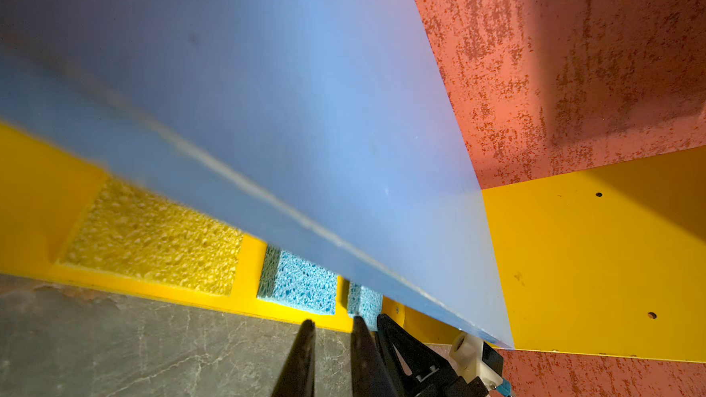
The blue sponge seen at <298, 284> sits 112 mm from the gripper's fingertips.
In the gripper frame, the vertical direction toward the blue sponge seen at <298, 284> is down.
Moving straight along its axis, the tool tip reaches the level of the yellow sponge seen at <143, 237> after 36 mm.
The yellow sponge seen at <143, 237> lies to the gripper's left.
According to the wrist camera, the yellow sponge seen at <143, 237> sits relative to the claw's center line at 10 mm up.
